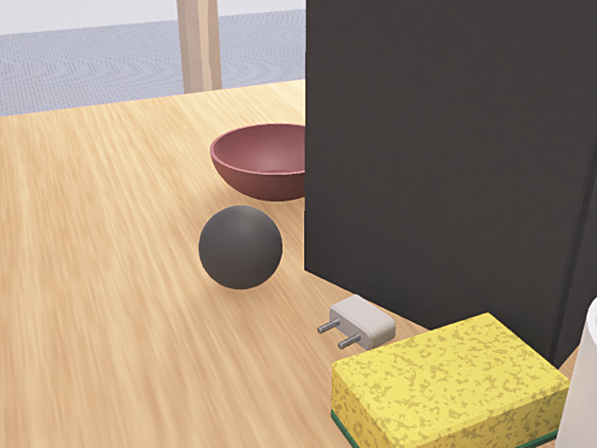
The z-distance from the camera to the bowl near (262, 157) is 639 mm.
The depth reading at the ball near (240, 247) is 437 mm.
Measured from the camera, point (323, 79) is 416 mm away.
